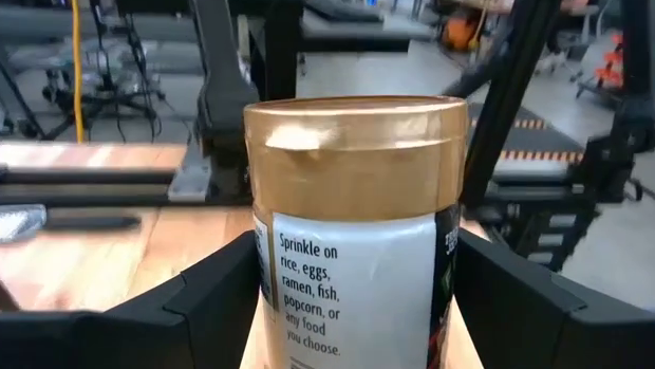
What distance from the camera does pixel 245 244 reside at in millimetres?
91

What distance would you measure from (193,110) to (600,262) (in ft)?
8.932

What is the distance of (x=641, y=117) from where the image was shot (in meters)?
0.501

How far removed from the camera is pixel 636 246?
1.892m

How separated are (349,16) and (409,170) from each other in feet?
3.269

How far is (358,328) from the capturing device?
81 mm

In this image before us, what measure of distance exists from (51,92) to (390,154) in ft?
10.604

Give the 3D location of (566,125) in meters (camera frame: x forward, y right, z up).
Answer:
(3.164, 2.223, 0.549)

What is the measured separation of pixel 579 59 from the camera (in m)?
4.381

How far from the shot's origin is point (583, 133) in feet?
9.965

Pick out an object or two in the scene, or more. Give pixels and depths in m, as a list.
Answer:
- white label (356, 236): 0.076 m

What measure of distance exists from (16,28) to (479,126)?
2.434 metres

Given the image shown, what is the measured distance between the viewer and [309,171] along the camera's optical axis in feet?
0.246

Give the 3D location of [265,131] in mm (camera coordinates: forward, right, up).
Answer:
(79, -14, 12)

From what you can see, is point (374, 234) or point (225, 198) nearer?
point (374, 234)

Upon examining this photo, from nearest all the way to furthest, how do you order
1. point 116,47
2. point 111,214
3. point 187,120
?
1. point 111,214
2. point 116,47
3. point 187,120

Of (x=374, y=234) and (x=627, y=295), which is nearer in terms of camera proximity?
(x=374, y=234)

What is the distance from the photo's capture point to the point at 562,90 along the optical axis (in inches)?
159.91
